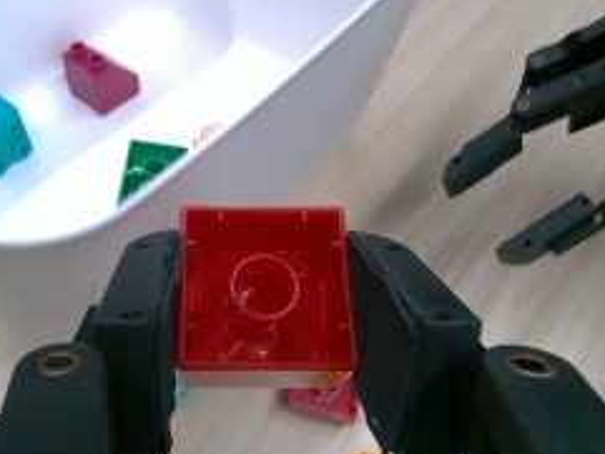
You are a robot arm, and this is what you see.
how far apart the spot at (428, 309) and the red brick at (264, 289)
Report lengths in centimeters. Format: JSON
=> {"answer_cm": 3.3}
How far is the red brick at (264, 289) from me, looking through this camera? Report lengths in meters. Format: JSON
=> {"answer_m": 0.099}
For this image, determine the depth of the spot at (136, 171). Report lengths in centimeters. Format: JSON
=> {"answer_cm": 28.0}
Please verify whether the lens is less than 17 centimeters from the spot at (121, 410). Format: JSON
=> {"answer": true}
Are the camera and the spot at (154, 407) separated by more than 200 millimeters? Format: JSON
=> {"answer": false}
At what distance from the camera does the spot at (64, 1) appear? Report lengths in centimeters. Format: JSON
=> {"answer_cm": 30.1}
